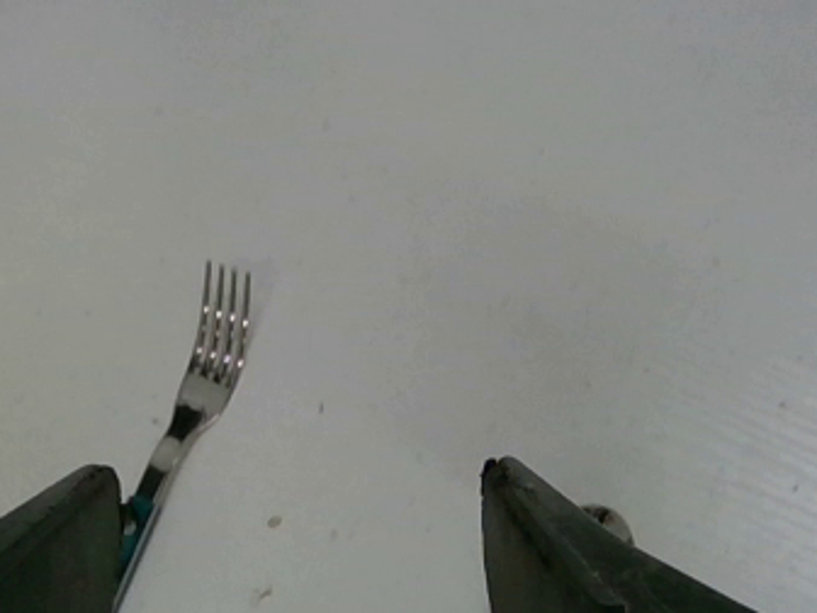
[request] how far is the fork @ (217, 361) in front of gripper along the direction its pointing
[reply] 171 millimeters
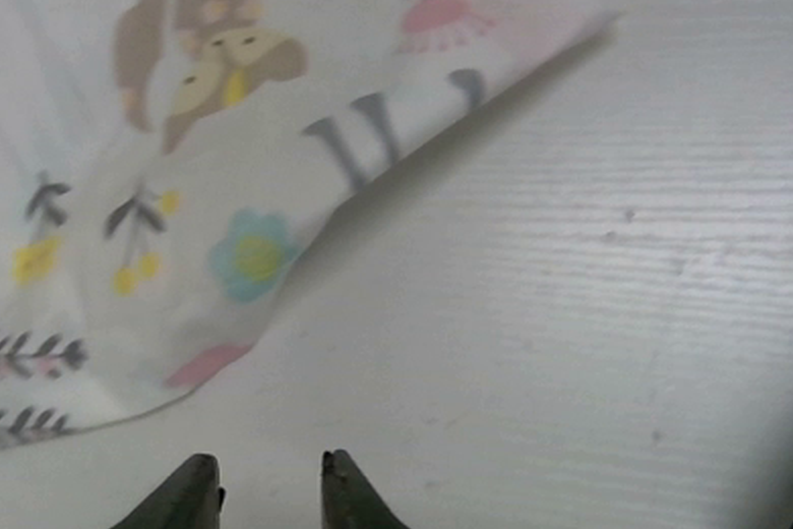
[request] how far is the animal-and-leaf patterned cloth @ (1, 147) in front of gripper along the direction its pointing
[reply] 146 millimeters
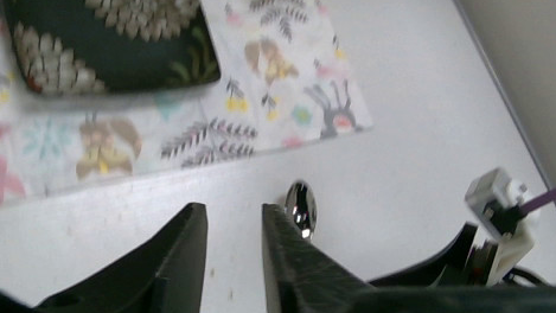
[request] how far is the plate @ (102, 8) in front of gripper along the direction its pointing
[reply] 333 millimeters
